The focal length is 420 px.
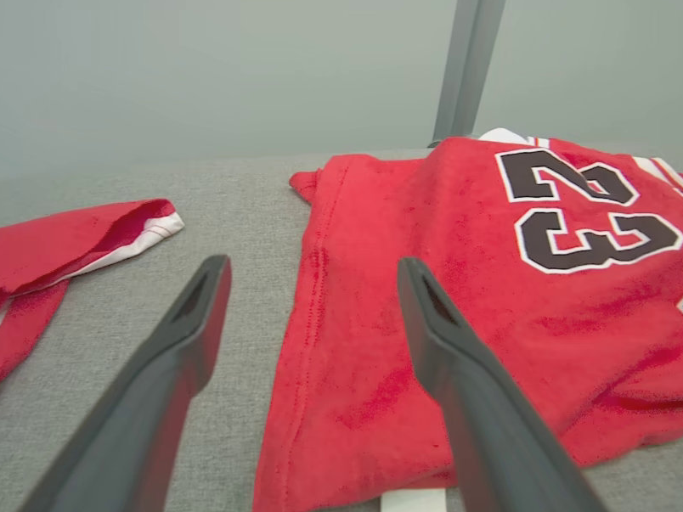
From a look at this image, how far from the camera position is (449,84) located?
68.2cm

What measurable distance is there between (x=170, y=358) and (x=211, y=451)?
12.5 cm

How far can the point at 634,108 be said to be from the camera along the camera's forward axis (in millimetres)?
759

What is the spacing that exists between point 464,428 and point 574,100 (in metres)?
0.816

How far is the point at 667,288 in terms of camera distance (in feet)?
0.743

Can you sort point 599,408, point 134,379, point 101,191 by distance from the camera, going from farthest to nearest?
point 101,191, point 599,408, point 134,379

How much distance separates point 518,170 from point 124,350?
0.843 ft

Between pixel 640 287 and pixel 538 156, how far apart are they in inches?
3.90

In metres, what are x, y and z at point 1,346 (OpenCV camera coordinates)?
(-0.178, 0.048, 0.197)

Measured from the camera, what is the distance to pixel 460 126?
737 millimetres

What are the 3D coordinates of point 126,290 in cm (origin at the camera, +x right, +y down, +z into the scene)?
(-13.2, 2.2, 24.3)

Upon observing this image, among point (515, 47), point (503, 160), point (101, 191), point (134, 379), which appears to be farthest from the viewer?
point (515, 47)

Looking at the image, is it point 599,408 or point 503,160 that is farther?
point 503,160

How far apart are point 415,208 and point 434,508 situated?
17.4 centimetres

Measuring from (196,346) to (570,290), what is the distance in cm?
20.4

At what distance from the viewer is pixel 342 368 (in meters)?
0.199

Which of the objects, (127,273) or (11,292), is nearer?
(11,292)

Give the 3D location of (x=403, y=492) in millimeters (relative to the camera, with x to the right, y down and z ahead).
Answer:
(25, 96, 172)

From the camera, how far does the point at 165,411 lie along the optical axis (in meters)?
0.068

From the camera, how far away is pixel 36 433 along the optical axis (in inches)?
6.93

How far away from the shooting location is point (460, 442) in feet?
0.248

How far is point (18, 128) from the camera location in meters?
0.605
